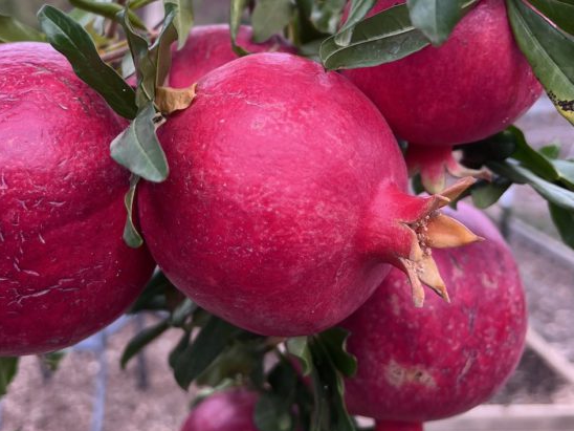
1. Is the green leaf at 87,60 farther from the camera than the point at 441,395? Return a boolean.
False
2. Can you tell how far the ripe pomegranate at 286,200 is from the camera?
12.6 inches
3. Let me know the depth of the point at 419,360.
17.3 inches
4. Estimate the distance from the camera to the point at 80,113.
13.6 inches
5. If I'm looking through this camera, how far away is the point at 297,137?
12.7 inches
